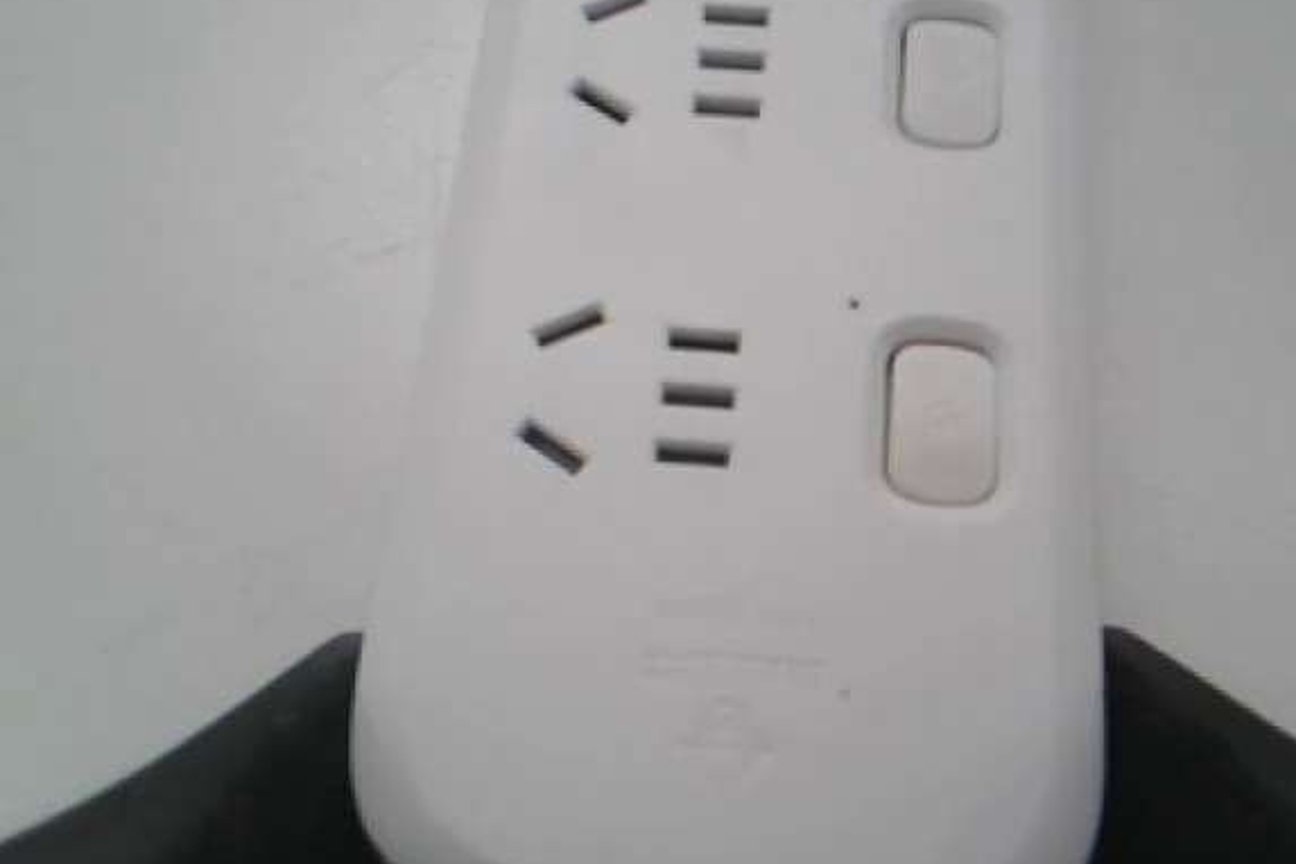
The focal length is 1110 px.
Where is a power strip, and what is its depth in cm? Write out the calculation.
Pixel: (745, 557)
Edges: (419, 459), (1084, 459)
Size in pixels = 1084 − 419 = 665 px
Actual size ≈ 6.3 cm
Depth = focal length × actual size ÷ size in pixels = 1110 × 6.3 ÷ 665 = 10.5 cm
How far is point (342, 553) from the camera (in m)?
0.139
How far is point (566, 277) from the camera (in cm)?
11.1
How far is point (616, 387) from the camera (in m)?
0.106
